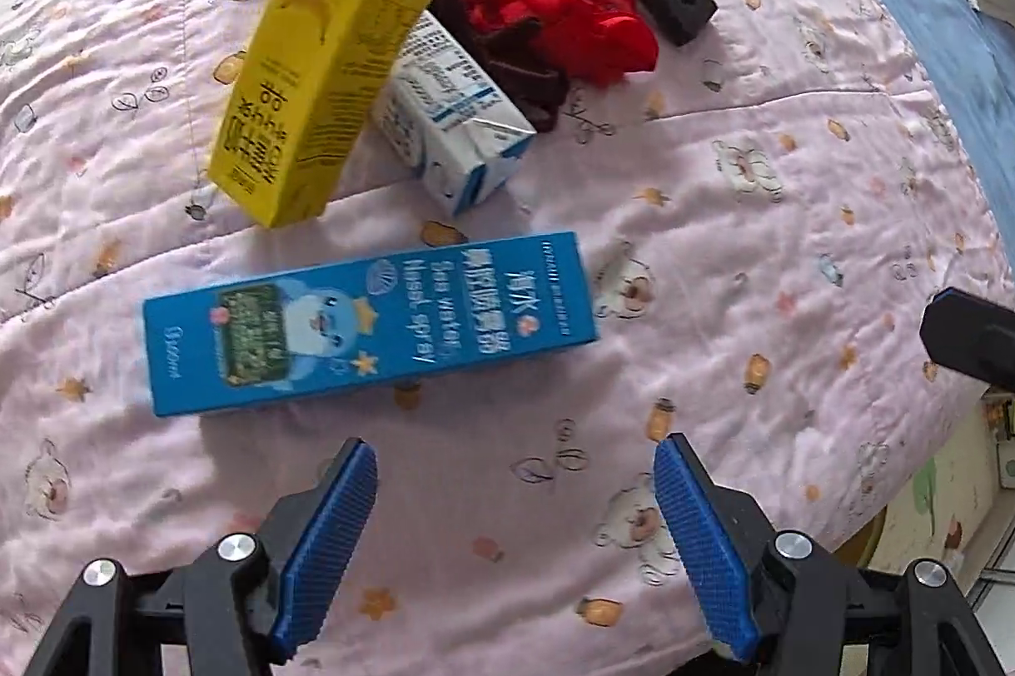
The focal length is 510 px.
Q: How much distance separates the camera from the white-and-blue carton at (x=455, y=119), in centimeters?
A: Roughly 19.6 cm
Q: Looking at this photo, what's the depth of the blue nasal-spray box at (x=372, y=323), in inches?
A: Roughly 7.0 in
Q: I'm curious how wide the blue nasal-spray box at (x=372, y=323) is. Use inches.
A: Roughly 1.8 in
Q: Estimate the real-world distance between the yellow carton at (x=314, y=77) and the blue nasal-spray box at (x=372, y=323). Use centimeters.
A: Roughly 9.3 cm
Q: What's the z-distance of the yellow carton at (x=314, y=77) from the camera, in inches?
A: Roughly 6.3 in
